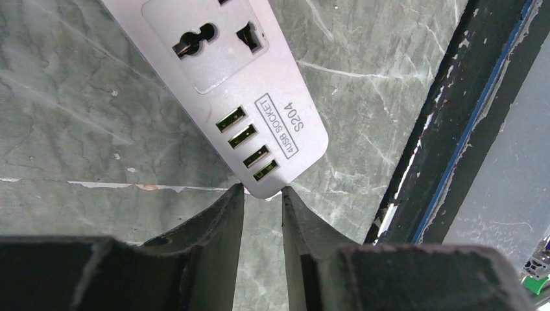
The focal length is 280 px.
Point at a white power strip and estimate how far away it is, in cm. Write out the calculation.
Location: (211, 42)
Edges: (180, 103), (279, 27)
Span in pixels = √((279 − 180)² + (103 − 27)²) = 125 px
Actual span ≈ 4.7 cm
Distance from the camera = focal length × actual span ÷ span in pixels = 280 × 4.7 ÷ 125 = 10.5 cm
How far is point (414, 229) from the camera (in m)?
0.28
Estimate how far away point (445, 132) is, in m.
0.24
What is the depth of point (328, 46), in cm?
15.8
